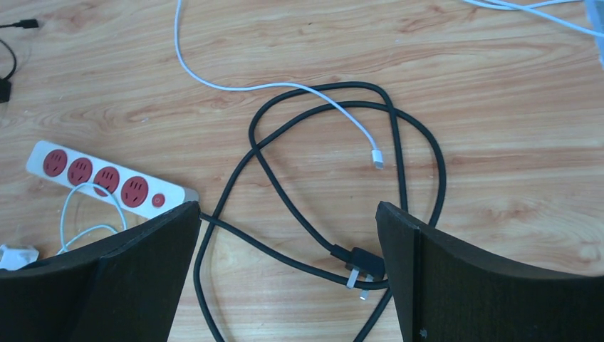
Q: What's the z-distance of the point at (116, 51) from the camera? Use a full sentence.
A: From where the picture was taken, the point at (116, 51) is about 455 millimetres away.
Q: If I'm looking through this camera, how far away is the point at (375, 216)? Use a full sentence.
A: Judging by eye, the point at (375, 216) is 314 millimetres from the camera.
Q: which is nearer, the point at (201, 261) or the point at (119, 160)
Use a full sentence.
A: Depth-wise, of the point at (201, 261) and the point at (119, 160), the nearer is the point at (201, 261).
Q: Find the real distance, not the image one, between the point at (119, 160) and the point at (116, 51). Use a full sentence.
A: The distance separating the point at (119, 160) and the point at (116, 51) is roughly 175 millimetres.
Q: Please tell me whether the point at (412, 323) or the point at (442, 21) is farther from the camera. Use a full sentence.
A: Given the point at (412, 323) and the point at (442, 21), the farther one from the lens is the point at (442, 21).
